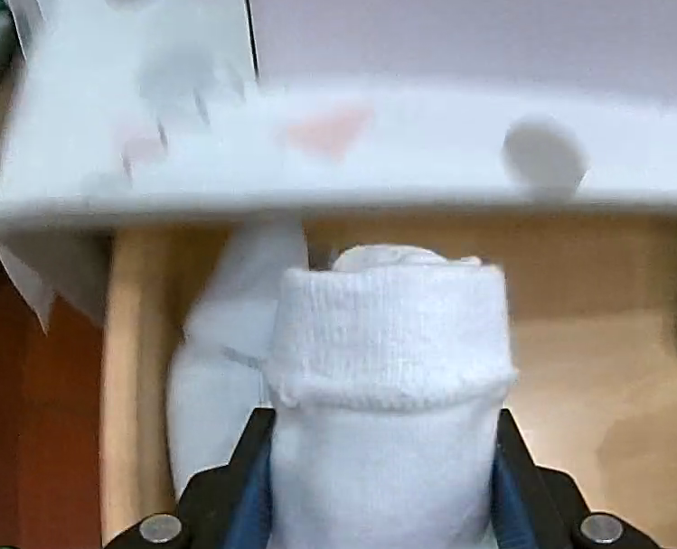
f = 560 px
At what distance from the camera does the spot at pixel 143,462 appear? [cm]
Looks like 22.6 centimeters.
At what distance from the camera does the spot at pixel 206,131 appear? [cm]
Looks like 19.4 centimeters.
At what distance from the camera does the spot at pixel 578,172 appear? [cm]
Looks like 19.3 centimeters.
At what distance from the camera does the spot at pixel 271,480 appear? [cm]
Looks like 10.4 centimeters.
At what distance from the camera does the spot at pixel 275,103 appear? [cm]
Looks like 20.0 centimeters.
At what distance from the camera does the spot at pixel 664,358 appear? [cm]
Looks like 30.7 centimeters.
